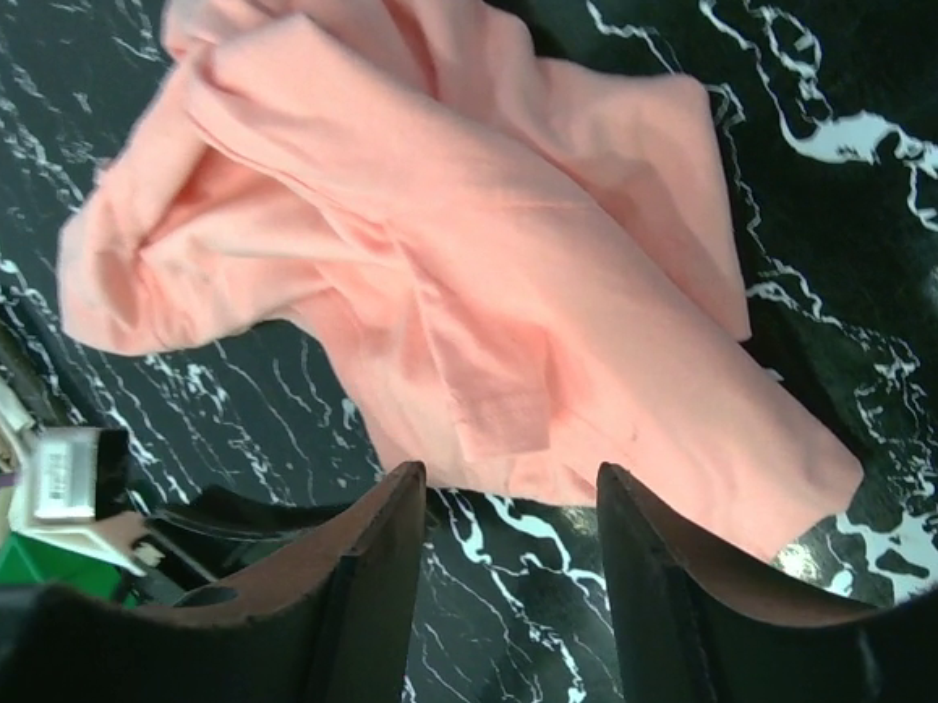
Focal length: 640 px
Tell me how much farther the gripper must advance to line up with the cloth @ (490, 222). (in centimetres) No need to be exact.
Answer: 10 cm.
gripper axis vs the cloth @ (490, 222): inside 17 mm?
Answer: yes
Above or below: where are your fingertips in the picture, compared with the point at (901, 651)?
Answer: Above.
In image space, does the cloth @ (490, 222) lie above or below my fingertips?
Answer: Above.
